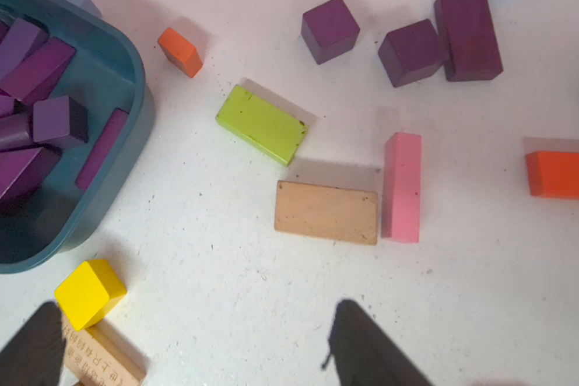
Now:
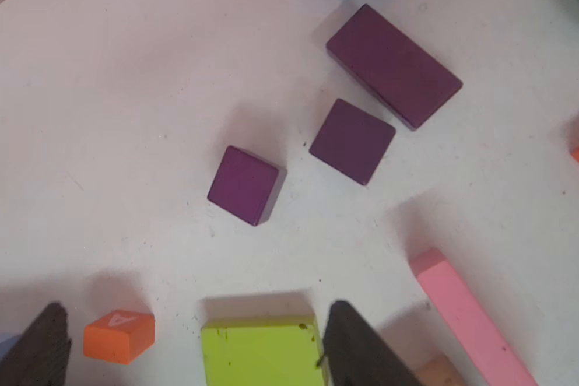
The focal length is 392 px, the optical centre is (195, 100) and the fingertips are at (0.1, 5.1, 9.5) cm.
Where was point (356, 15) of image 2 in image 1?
out of view
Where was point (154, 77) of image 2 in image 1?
out of view
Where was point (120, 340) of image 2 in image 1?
[186, 49]
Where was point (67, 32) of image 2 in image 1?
out of view
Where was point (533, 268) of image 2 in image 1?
[454, 193]
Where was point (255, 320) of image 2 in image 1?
[272, 105]
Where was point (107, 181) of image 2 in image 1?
out of view
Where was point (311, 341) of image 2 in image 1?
[301, 133]
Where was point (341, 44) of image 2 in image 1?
[450, 0]
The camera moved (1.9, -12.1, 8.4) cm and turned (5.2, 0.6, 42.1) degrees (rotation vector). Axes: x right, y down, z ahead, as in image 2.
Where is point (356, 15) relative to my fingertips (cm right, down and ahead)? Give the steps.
Same point in image 1: out of view, so can't triangulate
Estimated depth ~ 20.9 cm
Right of the camera ~ 8.6 cm
Down from the camera ~ -4.3 cm
From the fingertips = (right, down, depth) - fingertips = (8.6, -4.3, 20.9) - (0.1, 5.1, 9.5) = (8.5, -9.4, 11.4) cm
If I closed now, would that point be between the fingertips? no
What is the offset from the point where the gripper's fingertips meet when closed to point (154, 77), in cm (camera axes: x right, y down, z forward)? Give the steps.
Same point in image 1: out of view, so can't triangulate
Estimated depth ~ 27.0 cm
Right of the camera = (x - centre x) * depth / focal length = (154 - 195) * 27.0 / 392 = -2.8 cm
Down from the camera = (y - centre y) * depth / focal length = (77 - 100) * 27.0 / 392 = -1.6 cm
From the fingertips = (right, down, depth) - fingertips = (-2.8, -1.6, 27.0) - (0.1, 5.1, 9.5) = (-2.9, -6.7, 17.5) cm
If I closed now, would that point be between the fingertips? no
